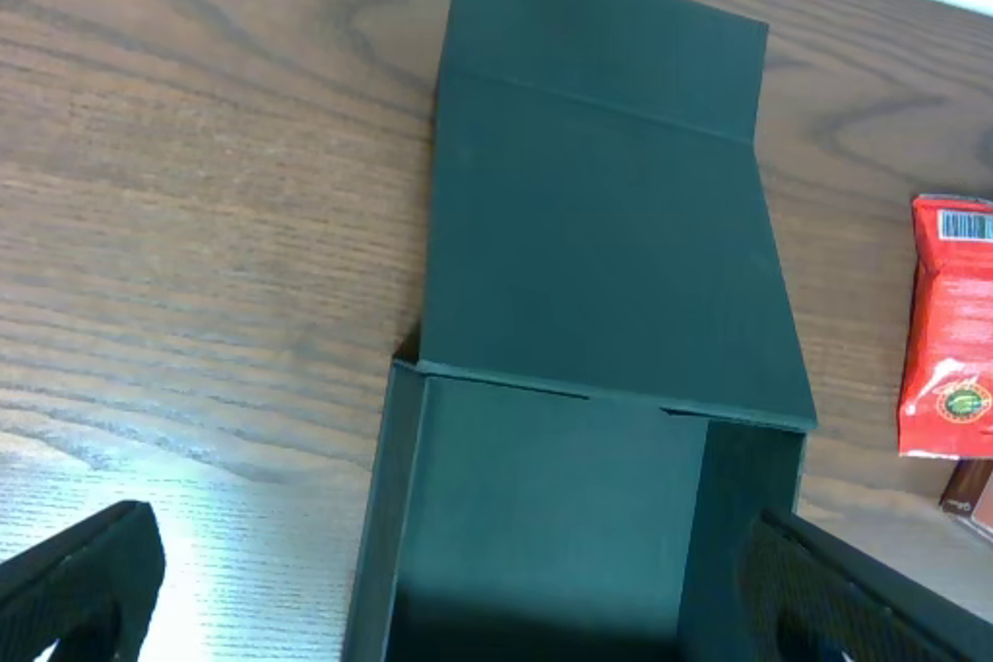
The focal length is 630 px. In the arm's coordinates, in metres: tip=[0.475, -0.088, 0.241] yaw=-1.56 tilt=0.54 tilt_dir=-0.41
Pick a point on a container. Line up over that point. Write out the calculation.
Container: at (596, 352)
Where the gripper would land: (332, 390)
Offset right in the picture ≈ 0.114 m
Offset up in the picture ≈ 0.023 m
Picture right, in the arm's axes = (cos(yaw), sin(yaw)) = (cos(-1.56), sin(-1.56)) = (0.011, -1.000)
Picture up, in the arm's axes = (-sin(yaw), cos(yaw)) = (1.000, 0.011)
Move = offset right × picture right + offset up × picture up = 0.114 × (0.011, -1.000) + 0.023 × (1.000, 0.011) = (0.024, -0.114) m
New position = tip + move = (0.475, -0.088) + (0.024, -0.114) = (0.499, -0.202) m
Distance to move = √(0.024² + (-0.114)²) = 0.116 m
Lined up before the move (within 0.02 m)? 0.116 ≥ 0.02, so no
